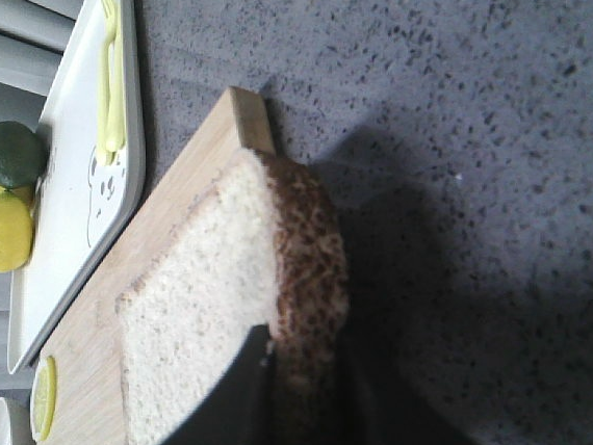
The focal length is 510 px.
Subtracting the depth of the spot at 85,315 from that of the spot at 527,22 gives -8 in.
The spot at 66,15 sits 22 in from the camera.
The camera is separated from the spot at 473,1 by 5 in.
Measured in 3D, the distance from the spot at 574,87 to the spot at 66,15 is 23 in.
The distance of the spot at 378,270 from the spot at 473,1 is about 3 in.
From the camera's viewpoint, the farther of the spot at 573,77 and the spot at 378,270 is the spot at 378,270.
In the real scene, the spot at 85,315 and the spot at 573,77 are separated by 12 in, point to point.
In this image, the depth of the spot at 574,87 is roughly 4 in.
